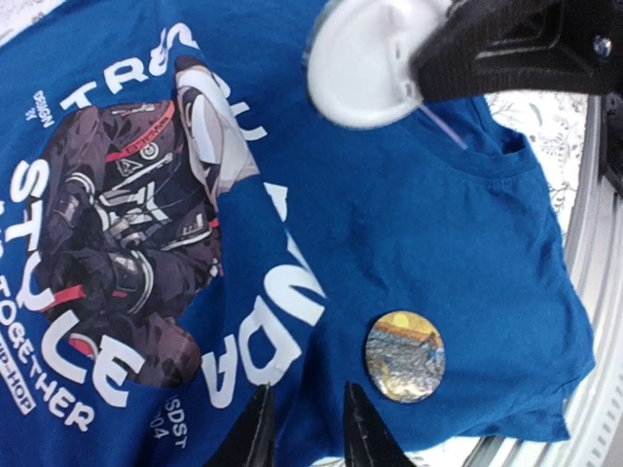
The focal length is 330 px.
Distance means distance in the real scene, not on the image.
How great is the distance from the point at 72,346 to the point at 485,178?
0.251m

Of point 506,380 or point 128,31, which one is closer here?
point 506,380

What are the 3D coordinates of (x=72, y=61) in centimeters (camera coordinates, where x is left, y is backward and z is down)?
(17.0, -17.7, -12.1)

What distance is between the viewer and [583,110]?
26.7cm

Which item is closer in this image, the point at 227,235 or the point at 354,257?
the point at 227,235

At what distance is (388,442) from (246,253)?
7.9cm

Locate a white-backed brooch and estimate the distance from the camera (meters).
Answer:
(360, 58), 0.064 meters

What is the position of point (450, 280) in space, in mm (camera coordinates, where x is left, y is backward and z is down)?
(-74, -162, 27)

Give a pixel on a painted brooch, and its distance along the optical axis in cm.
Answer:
(404, 356), 13.8 cm

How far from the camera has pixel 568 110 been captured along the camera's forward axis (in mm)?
256

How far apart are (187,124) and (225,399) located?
0.127 metres

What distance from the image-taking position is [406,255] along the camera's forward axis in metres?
0.163

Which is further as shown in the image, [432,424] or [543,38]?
[432,424]

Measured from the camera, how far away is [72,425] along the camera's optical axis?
0.112 metres

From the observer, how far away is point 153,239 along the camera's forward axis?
150 millimetres

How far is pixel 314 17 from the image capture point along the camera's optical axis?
0.220 meters

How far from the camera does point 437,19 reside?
0.202 ft

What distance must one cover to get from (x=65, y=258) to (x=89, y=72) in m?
0.130

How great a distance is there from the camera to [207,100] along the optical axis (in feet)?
0.458
